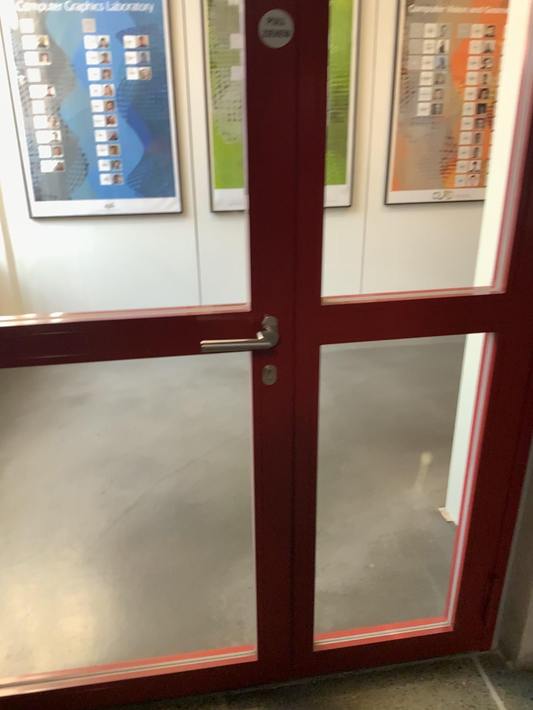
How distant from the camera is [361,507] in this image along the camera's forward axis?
2.37 meters

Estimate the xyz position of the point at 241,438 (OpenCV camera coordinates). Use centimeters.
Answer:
(-13, 41, 288)

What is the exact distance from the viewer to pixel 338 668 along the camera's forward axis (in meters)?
1.68

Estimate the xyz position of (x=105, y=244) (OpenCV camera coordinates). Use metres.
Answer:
(-1.03, -0.69, 3.77)

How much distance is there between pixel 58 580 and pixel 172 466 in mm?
738

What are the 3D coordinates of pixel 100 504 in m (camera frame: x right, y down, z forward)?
(-0.68, 0.62, 2.41)

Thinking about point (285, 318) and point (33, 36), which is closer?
point (285, 318)

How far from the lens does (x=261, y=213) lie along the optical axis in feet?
3.80

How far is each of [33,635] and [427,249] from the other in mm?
3320

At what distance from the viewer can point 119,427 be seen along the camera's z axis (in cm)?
298

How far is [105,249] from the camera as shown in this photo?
3.79m

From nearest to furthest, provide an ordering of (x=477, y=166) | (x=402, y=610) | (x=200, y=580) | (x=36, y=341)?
1. (x=36, y=341)
2. (x=402, y=610)
3. (x=200, y=580)
4. (x=477, y=166)

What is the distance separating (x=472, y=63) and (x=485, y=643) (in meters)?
3.35

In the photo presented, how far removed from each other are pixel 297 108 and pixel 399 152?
9.75 feet

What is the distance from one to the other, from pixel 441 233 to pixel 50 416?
110 inches

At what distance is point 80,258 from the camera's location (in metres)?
3.78

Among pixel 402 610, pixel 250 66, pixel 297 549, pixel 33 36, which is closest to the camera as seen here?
pixel 250 66

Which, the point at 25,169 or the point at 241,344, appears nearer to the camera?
the point at 241,344

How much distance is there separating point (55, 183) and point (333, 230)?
178 centimetres

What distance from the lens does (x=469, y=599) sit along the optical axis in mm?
1658

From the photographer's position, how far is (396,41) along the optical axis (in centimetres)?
356

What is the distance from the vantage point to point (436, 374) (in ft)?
11.6

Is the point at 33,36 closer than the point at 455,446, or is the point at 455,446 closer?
the point at 455,446
